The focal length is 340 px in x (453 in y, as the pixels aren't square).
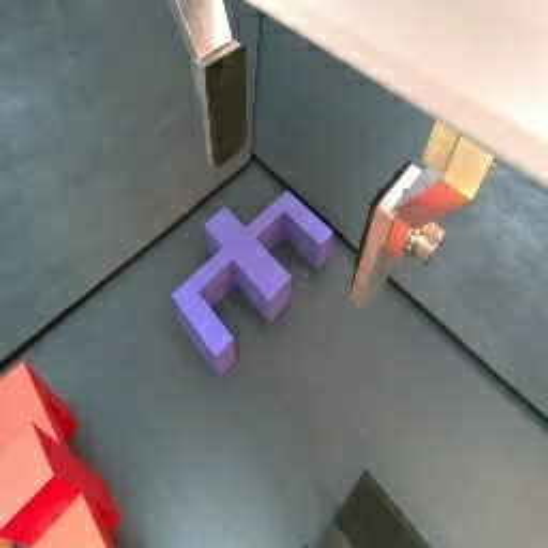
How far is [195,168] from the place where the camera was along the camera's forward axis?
0.40m

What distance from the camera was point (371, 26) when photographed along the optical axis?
0.07 m

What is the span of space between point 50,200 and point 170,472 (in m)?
0.22

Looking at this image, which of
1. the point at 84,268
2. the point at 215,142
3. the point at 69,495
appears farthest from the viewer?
the point at 84,268

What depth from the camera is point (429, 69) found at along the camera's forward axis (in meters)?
0.06

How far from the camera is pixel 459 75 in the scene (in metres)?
0.06

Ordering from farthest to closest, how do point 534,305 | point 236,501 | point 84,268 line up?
point 84,268
point 534,305
point 236,501

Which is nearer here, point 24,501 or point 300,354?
point 24,501

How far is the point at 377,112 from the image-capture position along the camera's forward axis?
0.36 m

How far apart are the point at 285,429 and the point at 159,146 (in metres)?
0.26

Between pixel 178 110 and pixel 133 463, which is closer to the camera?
pixel 133 463

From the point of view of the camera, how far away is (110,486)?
0.869 feet

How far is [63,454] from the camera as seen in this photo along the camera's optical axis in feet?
0.68

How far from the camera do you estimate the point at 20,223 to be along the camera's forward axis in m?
0.31

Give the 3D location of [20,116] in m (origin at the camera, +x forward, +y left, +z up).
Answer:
(0.301, 0.224, 0.109)

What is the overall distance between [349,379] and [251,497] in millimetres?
115

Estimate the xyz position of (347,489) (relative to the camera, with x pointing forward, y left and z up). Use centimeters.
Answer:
(26.5, -6.4, -12.7)

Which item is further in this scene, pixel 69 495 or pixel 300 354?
pixel 300 354

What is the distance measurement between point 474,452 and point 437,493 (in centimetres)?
4.5

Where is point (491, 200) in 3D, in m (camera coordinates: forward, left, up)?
(0.306, -0.206, 0.053)

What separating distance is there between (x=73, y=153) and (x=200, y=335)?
0.19m

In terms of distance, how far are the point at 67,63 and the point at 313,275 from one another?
0.29m

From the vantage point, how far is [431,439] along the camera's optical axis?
0.28 m
